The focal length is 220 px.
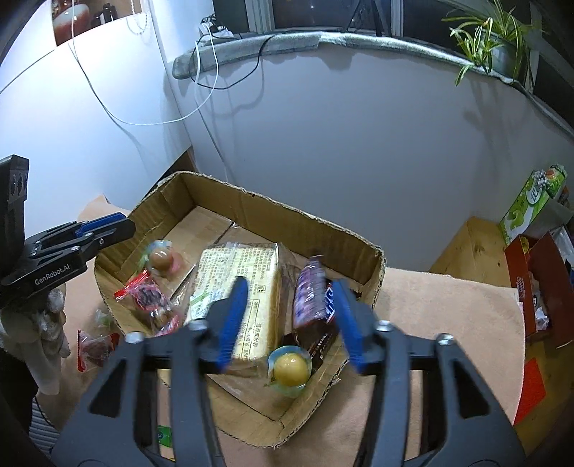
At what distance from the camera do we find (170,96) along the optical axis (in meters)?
0.53

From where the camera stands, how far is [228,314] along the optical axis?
3.35 inches

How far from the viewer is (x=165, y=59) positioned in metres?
0.44

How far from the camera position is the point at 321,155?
0.58 m

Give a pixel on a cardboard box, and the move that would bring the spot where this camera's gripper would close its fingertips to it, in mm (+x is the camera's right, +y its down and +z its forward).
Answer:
(252, 205), offset (-38, -58, 91)

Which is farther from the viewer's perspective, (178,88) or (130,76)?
(178,88)

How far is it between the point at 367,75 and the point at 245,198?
40.0 centimetres

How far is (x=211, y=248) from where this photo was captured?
21.2 centimetres

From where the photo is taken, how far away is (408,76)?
0.34m

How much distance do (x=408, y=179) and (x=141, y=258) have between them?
2.042 ft

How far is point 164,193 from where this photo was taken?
0.24 m

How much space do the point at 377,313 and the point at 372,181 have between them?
476 mm

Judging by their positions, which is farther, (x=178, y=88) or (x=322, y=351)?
(x=178, y=88)

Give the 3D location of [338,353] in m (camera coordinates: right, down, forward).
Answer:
(0.036, 0.091, 0.138)

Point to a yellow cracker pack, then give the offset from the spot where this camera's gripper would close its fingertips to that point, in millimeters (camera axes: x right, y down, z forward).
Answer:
[260,303], offset (-22, 22, 34)

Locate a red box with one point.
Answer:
(539, 280)

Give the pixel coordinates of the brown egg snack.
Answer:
[159,259]

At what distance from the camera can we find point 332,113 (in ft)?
1.57

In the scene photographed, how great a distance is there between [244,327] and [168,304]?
0.284 feet

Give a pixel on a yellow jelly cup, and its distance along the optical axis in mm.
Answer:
(290, 366), 135 mm

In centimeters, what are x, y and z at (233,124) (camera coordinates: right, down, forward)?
(-16.1, -30.2, 58.7)

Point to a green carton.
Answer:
[534,200]
